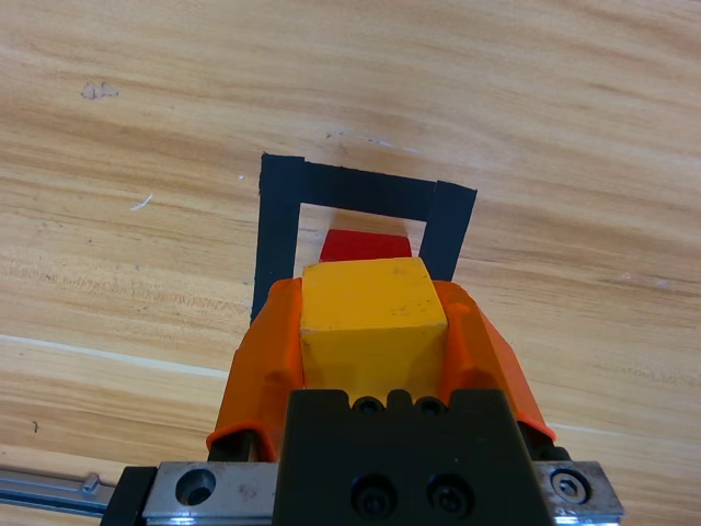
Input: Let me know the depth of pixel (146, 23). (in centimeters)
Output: 18.1 cm
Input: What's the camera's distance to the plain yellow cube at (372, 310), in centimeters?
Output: 11.7 cm
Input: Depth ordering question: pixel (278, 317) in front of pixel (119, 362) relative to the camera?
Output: Yes
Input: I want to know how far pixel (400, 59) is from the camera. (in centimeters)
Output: 18.2 cm
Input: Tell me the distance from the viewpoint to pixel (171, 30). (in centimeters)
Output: 18.1 cm
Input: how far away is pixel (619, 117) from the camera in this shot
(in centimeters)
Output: 18.6 cm
